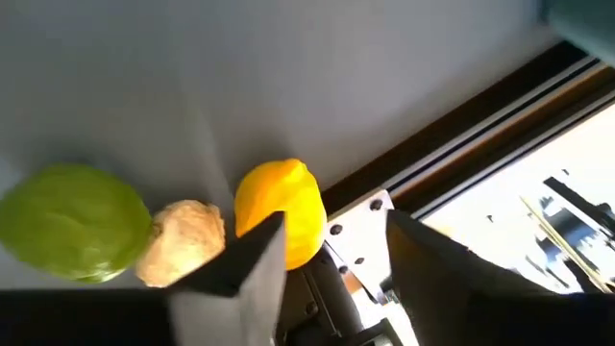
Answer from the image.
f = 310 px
Prompt: If the green lime seen at (75, 220) should be pushed toward the lemon seen at (279, 186), do the fingers go on its right or left side in the camera image?
Response: Left

Prompt: If the image is rotated 180 degrees, which side of the green lime seen at (75, 220) does the lemon seen at (279, 186) end up on: right or left?
Response: Left

